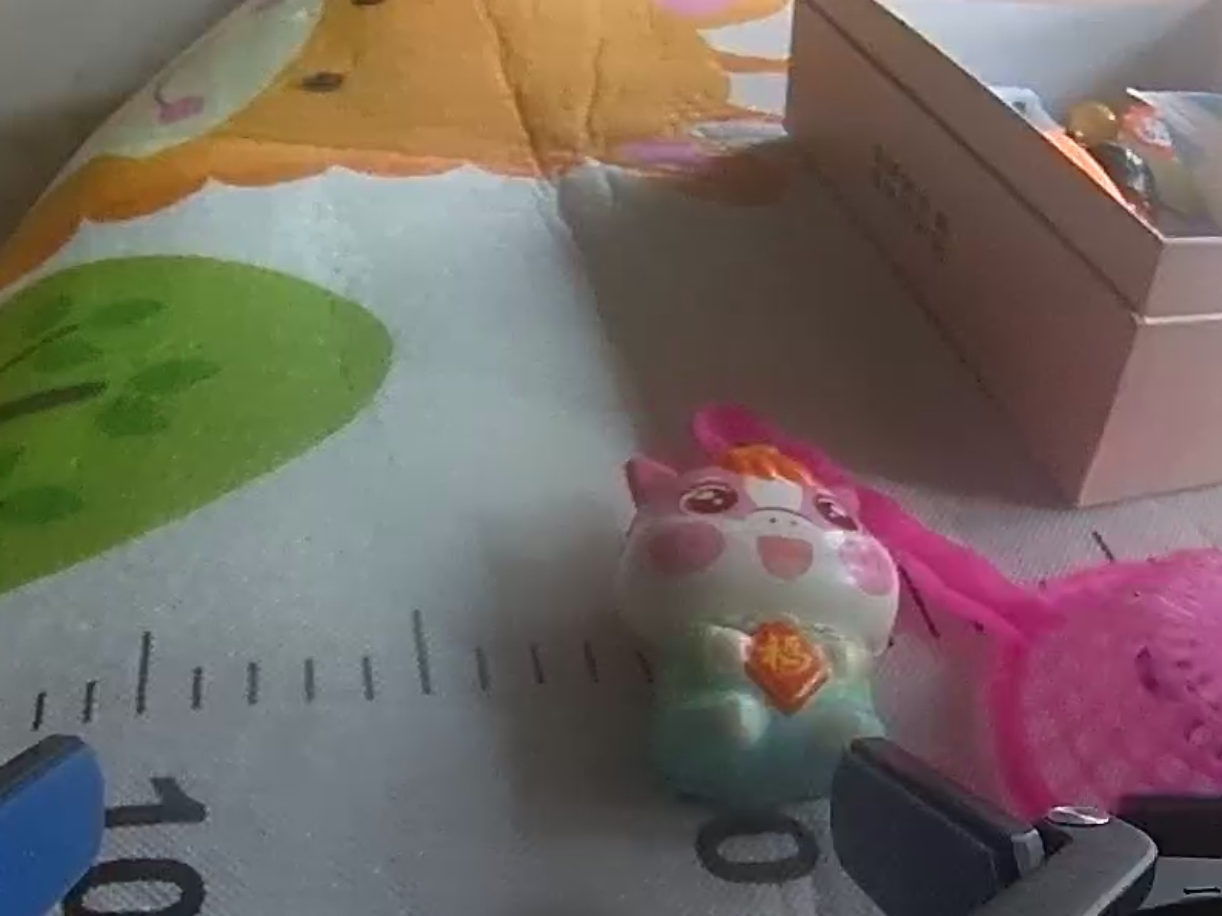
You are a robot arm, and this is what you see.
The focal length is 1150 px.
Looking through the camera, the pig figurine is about 18 centimetres away.
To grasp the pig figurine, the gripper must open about 4 centimetres.
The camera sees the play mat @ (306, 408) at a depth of 27 centimetres.
